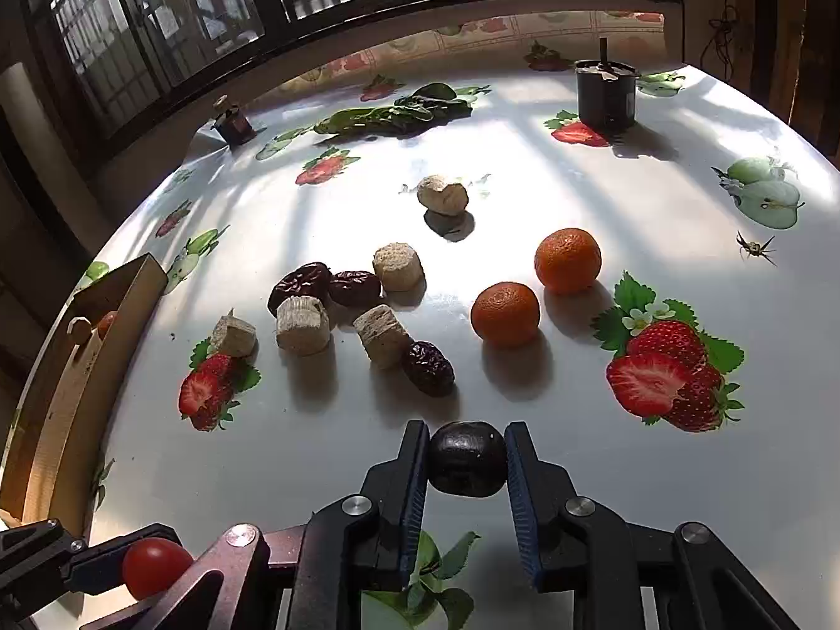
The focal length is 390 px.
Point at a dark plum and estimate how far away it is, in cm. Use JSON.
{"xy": [468, 459], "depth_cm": 10.8}
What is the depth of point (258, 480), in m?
0.163
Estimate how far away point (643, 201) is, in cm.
23.5
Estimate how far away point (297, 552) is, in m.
0.066
